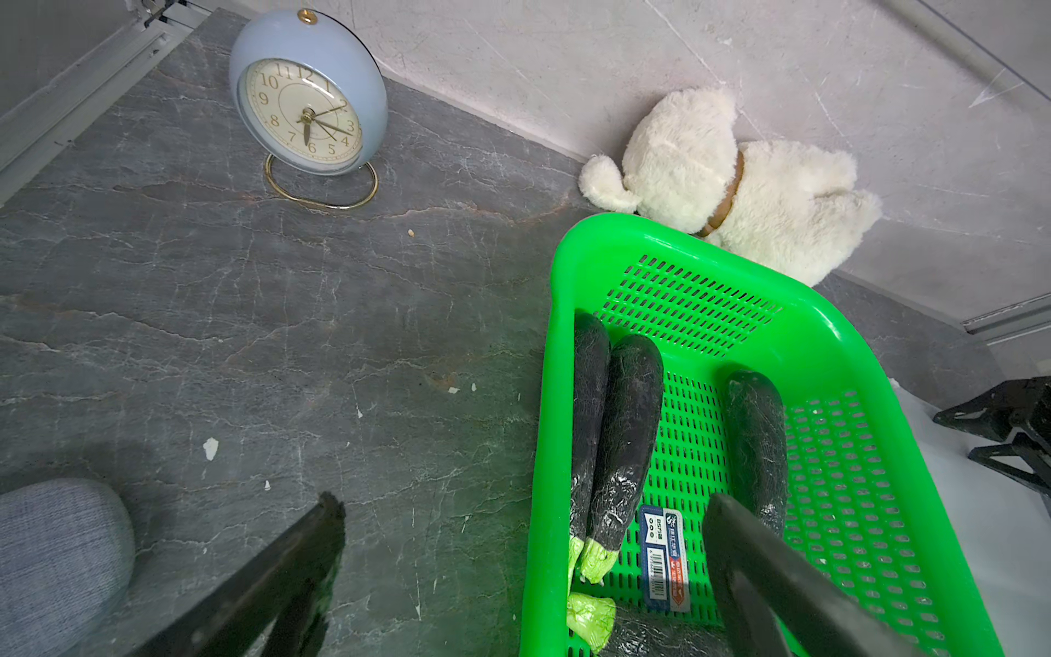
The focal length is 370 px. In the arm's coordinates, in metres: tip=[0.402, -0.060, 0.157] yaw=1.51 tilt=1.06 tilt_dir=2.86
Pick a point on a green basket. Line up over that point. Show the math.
Green basket: pixel (546, 398)
Spot straight below the gripper: (432, 540)
Offset right in the picture ≈ 0.029 m
Offset up in the picture ≈ 0.050 m
Picture right, in the arm's axes = (cos(yaw), sin(yaw)) = (cos(1.51), sin(1.51)) = (0.061, 0.998)
Picture up, in the arm's axes = (-sin(yaw), cos(yaw)) = (-0.998, 0.061)
Move = offset right · picture right + offset up · picture up = 0.029 · (0.061, 0.998) + 0.050 · (-0.998, 0.061) = (-0.048, 0.032) m
Goal = tip + move = (0.402, -0.060) + (-0.048, 0.032) = (0.354, -0.028) m
Length of the move = √((-0.048)² + 0.032²) = 0.058 m
Lined up already (within 0.02 m)? 0.058 ≥ 0.02, so no
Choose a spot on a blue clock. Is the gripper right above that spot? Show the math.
Blue clock: pixel (310, 97)
Spot straight below the gripper: (432, 540)
Offset right in the picture ≈ -0.114 m
Offset up in the picture ≈ 0.217 m
Picture right, in the arm's axes = (cos(yaw), sin(yaw)) = (cos(1.51), sin(1.51)) = (0.061, 0.998)
Picture up, in the arm's axes = (-sin(yaw), cos(yaw)) = (-0.998, 0.061)
Move = offset right · picture right + offset up · picture up = -0.114 · (0.061, 0.998) + 0.217 · (-0.998, 0.061) = (-0.224, -0.101) m
Goal = tip + move = (0.402, -0.060) + (-0.224, -0.101) = (0.178, -0.161) m
Length of the move = √((-0.224)² + (-0.101)²) = 0.246 m
Lined up (within 0.02 m)? 0.246 ≥ 0.02, so no
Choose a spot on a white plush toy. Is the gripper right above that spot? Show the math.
White plush toy: pixel (740, 182)
Spot straight below the gripper: (432, 540)
Offset right in the picture ≈ 0.243 m
Offset up in the picture ≈ 0.279 m
Picture right, in the arm's axes = (cos(yaw), sin(yaw)) = (cos(1.51), sin(1.51)) = (0.061, 0.998)
Picture up, in the arm's axes = (-sin(yaw), cos(yaw)) = (-0.998, 0.061)
Move = offset right · picture right + offset up · picture up = 0.243 · (0.061, 0.998) + 0.279 · (-0.998, 0.061) = (-0.264, 0.260) m
Goal = tip + move = (0.402, -0.060) + (-0.264, 0.260) = (0.138, 0.200) m
Length of the move = √((-0.264)² + 0.260²) = 0.371 m
Lined up (within 0.02 m)? 0.371 ≥ 0.02, so no
